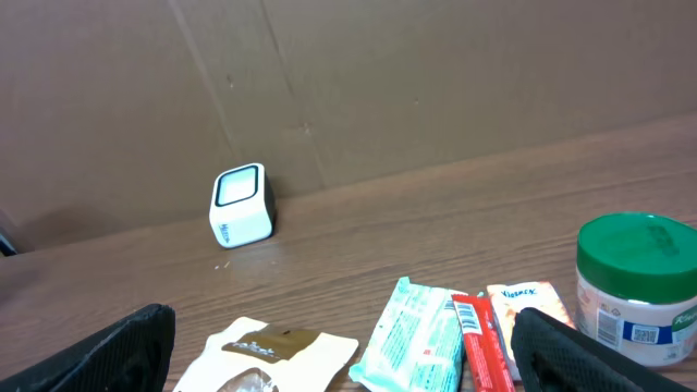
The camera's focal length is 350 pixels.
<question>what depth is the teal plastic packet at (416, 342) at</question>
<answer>0.277 m</answer>
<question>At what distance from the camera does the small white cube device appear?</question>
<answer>0.530 m</answer>
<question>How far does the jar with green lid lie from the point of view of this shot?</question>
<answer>0.207 m</answer>
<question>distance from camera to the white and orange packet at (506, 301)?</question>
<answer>0.285 m</answer>
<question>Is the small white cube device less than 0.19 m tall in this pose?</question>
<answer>Yes</answer>
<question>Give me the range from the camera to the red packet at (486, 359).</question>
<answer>0.249 m</answer>
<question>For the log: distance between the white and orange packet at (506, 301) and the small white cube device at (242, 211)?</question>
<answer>0.381 m</answer>
